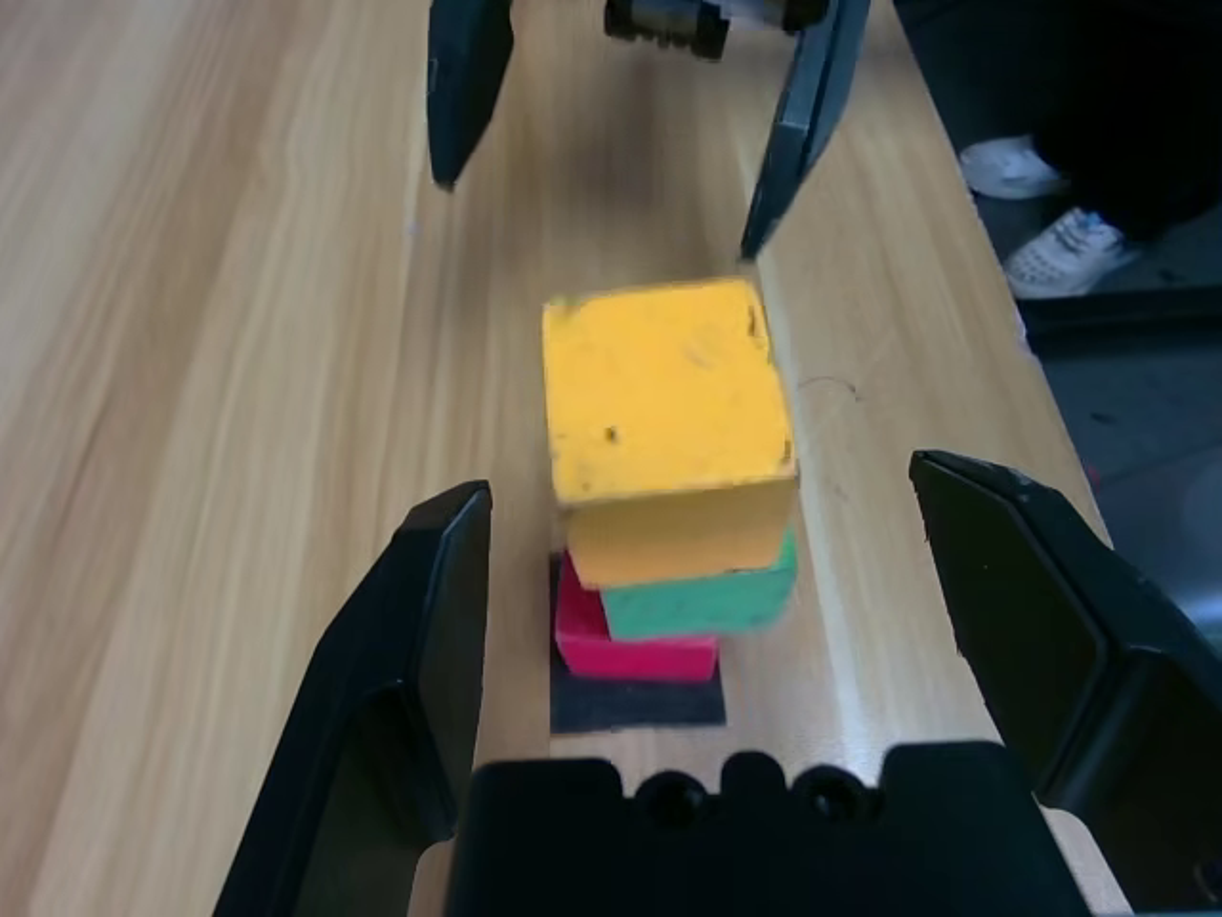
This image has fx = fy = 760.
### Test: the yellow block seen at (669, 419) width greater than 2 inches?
no

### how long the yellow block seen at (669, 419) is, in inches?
2.1 inches

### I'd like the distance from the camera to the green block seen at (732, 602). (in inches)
6.3 inches

